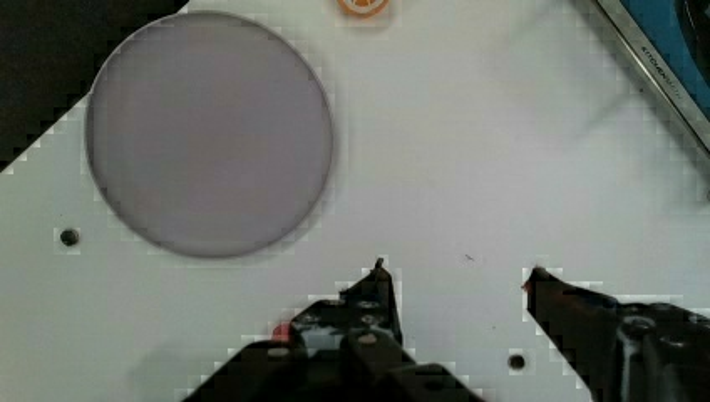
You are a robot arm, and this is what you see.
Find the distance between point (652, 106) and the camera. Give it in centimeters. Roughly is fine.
54 centimeters
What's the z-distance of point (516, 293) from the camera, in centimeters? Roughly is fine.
53 centimeters
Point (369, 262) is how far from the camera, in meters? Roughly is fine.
0.53 meters
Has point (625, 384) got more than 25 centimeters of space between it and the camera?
no
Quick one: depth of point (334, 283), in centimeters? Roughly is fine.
53 centimeters
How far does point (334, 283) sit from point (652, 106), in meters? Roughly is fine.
0.38 meters
